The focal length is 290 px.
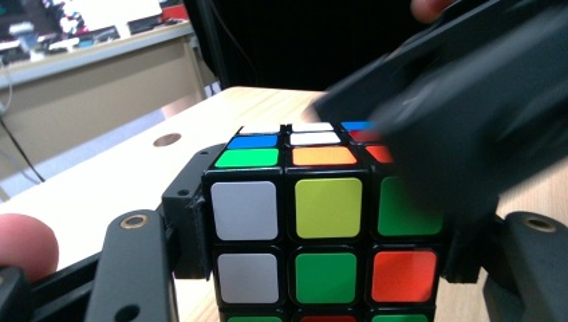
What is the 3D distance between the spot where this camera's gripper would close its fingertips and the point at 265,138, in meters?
0.026

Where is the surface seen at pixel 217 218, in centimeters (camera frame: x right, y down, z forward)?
(-1.7, 1.5, 7.5)

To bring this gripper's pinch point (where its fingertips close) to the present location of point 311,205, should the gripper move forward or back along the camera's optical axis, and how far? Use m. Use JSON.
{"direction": "back", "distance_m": 0.039}

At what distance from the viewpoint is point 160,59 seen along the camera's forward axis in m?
1.597

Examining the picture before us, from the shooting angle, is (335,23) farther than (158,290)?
Yes

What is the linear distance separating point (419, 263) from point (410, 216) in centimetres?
1.4

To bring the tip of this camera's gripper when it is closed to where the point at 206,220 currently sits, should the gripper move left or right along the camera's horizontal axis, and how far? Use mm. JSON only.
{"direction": "left", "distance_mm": 30}

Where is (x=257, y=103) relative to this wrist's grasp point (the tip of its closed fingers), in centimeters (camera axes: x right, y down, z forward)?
(-6.0, -11.2, 45.2)

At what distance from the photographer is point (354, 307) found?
3.13 inches

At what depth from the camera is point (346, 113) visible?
0.125 m

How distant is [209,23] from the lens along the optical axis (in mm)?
1376

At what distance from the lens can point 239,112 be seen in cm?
54.3

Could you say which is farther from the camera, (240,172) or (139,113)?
(139,113)

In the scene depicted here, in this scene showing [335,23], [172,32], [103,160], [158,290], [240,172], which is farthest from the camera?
[172,32]

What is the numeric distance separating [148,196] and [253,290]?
0.316m

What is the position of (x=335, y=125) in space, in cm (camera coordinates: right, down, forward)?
(2.2, -1.5, 12.1)

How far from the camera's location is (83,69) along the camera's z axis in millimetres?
1318

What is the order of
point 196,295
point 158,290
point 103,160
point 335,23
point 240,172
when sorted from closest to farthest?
point 158,290, point 240,172, point 196,295, point 103,160, point 335,23

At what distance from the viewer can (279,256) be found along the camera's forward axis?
0.252ft

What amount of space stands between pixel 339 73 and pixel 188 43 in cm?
96.0

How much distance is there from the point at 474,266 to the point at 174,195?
0.263ft

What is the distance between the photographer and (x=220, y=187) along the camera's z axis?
0.238 feet

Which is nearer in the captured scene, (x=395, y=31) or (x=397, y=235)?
(x=397, y=235)

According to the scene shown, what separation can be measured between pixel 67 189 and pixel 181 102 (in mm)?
1449

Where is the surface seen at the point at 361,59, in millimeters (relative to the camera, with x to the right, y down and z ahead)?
(313, -409, 1174)

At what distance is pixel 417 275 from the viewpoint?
3.01 inches

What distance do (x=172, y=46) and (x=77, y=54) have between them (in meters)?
0.491
